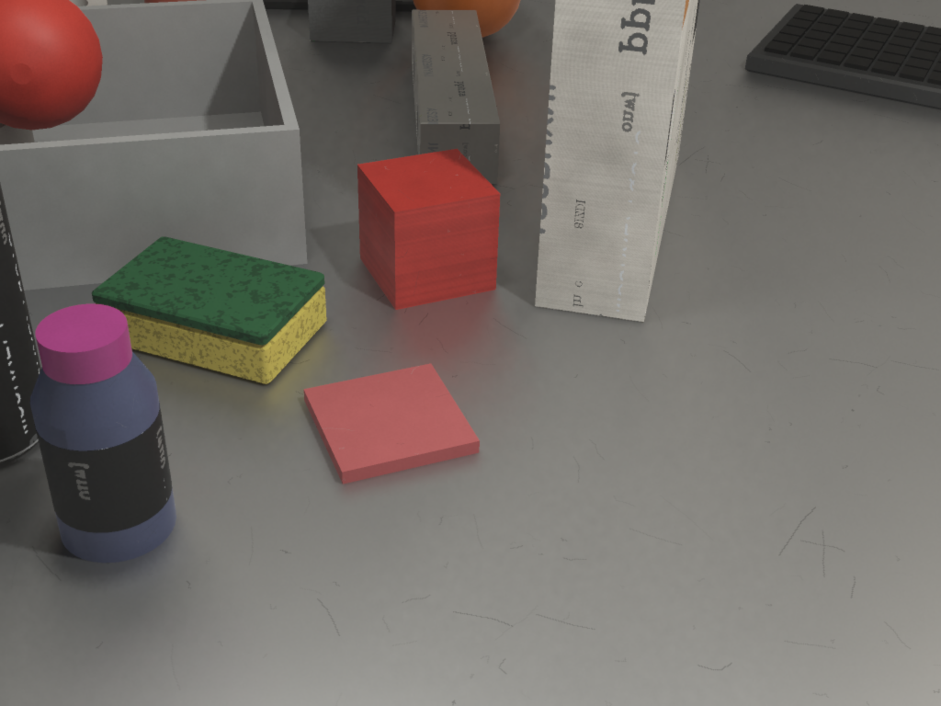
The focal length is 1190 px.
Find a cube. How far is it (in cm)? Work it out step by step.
Pixel: (428, 227)
Edges: (418, 154), (441, 300)
Span in pixels = √((441 − 418)² + (300 − 154)²) = 148 px
True span ≈ 7.5 cm
Distance from the camera = focal length × true span / span in pixels = 1190 × 7.5 / 148 = 60.3 cm
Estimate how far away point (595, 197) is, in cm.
54.8
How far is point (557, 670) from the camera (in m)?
0.401
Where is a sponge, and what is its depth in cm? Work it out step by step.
Pixel: (216, 307)
Edges: (102, 284), (314, 333)
Span in pixels = √((314 − 102)² + (333 − 284)²) = 218 px
True span ≈ 9.9 cm
Distance from the camera = focal length × true span / span in pixels = 1190 × 9.9 / 218 = 54.0 cm
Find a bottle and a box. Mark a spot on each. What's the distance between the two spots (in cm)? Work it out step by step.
Bottle: pixel (101, 437), depth ≈ 40.5 cm
Box: pixel (454, 88), depth ≈ 71.5 cm
Gap across the image ≈ 22.0 cm
Depth gap = 71.5 − 40.5 = 31.0 cm
Distance = √(gap across the image² + depth gap²) = √(22.0² + 31.0²) = 38.0 cm
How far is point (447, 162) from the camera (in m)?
0.598
